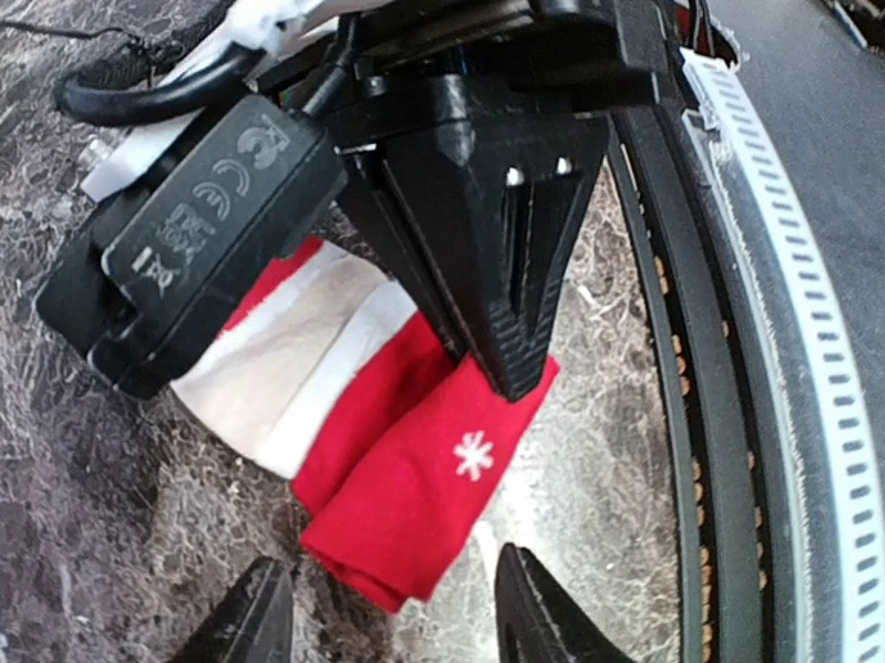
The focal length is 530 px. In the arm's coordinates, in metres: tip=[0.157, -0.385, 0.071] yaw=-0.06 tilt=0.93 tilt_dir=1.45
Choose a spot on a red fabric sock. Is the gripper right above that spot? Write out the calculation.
Red fabric sock: pixel (389, 533)
Going straight down, the gripper lands at: (383, 570)
Gap right in the picture ≈ 0.001 m
Gap up in the picture ≈ 0.009 m
Picture right, in the arm's axes = (cos(yaw), sin(yaw)) = (cos(-0.06), sin(-0.06)) = (0.998, -0.060)
Picture up, in the arm's axes = (-sin(yaw), cos(yaw)) = (0.060, 0.998)
Move = gap right × picture right + gap up × picture up = 0.001 × (0.998, -0.060) + 0.009 × (0.060, 0.998) = (0.002, 0.009) m
New position = tip + move = (0.157, -0.385) + (0.002, 0.009) = (0.159, -0.376) m
Length of the move = √(0.002² + 0.009²) = 0.009 m
Lined up (within 0.02 m)? 0.009 < 0.02, so yes
